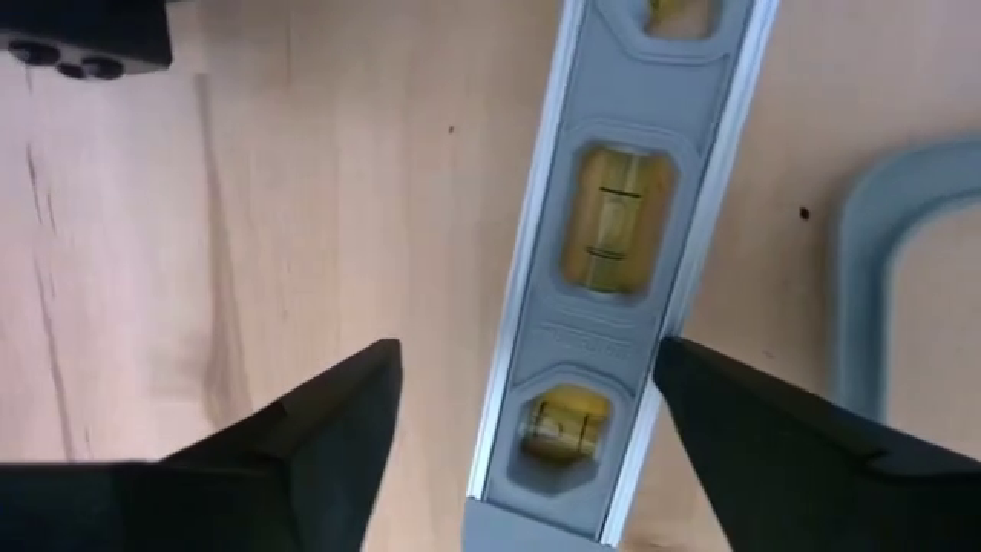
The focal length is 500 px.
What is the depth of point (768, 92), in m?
0.099
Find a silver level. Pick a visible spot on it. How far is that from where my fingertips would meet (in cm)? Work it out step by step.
Where the fingertips would meet: at (540, 367), depth ≈ 11.0 cm
Silver level: at (649, 94), depth ≈ 9.4 cm
Ahead = object depth - fingertip depth = 9.4 - 11.0 = -1.6 cm
Right of the fingertips ≈ 1.9 cm
Down from the fingertips ≈ -5.5 cm
Total distance = sqrt(ahead^2 + right^2 + down^2) = sqrt((-1.6)^2 + 1.9^2 + (-5.5)^2) = 6.0 cm
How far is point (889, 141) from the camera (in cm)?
9.5
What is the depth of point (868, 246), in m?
0.095
